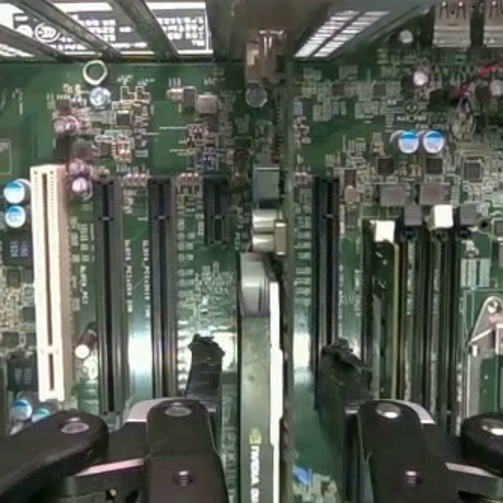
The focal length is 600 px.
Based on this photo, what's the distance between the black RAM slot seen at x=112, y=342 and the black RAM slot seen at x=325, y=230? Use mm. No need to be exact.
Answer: 92 mm
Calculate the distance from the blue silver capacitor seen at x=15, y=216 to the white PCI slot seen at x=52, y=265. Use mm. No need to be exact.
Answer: 23 mm
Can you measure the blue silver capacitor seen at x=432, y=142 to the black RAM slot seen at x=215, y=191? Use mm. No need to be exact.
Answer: 82 mm
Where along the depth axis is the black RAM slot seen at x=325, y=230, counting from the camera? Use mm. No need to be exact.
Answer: 225 mm
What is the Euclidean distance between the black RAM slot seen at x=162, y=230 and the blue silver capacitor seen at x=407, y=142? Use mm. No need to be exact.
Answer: 97 mm
